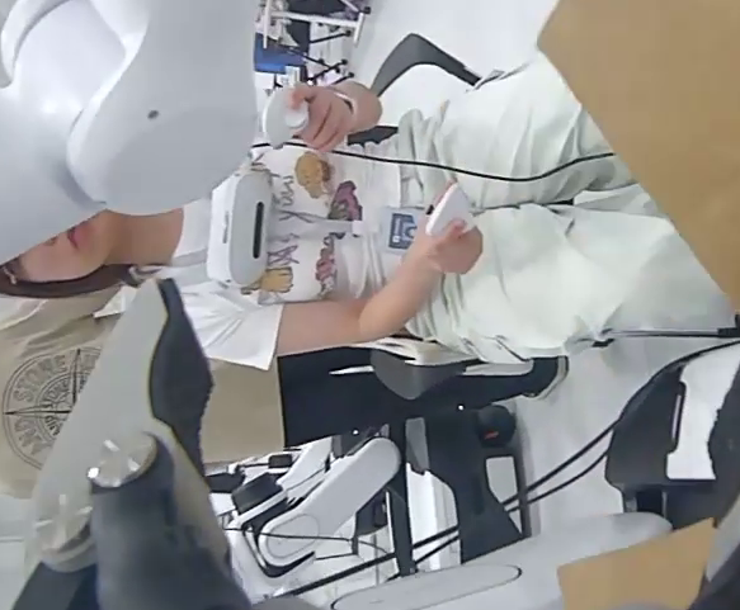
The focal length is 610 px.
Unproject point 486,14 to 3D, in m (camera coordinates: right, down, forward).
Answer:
(0.389, -1.045, 2.058)

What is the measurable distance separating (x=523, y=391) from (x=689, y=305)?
3.444 feet

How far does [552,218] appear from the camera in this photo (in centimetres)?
73.7

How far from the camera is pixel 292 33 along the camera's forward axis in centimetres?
379.3

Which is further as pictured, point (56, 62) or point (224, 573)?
point (56, 62)

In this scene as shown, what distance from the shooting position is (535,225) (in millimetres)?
756

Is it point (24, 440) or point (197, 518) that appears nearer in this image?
point (197, 518)

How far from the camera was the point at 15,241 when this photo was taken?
35.0cm

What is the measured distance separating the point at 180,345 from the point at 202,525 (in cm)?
3.6

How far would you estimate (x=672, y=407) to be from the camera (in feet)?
2.416

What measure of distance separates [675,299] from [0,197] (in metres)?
0.576

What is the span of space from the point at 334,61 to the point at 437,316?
331.9 centimetres

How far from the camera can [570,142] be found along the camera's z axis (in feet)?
2.274

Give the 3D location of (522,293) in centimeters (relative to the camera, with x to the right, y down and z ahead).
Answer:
(18.5, -1.3, 75.7)

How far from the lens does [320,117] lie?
875 millimetres

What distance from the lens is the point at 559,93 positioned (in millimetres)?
682

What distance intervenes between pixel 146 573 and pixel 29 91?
31.7 centimetres

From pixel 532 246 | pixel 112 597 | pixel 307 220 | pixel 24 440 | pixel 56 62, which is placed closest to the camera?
pixel 112 597

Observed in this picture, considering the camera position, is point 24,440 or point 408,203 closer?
point 408,203

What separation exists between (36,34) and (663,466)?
2.482 feet

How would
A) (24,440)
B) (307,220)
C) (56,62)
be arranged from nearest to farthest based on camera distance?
(56,62) → (307,220) → (24,440)

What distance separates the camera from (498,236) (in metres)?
0.801

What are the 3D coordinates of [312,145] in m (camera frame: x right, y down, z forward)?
(-0.091, -0.232, 0.893)
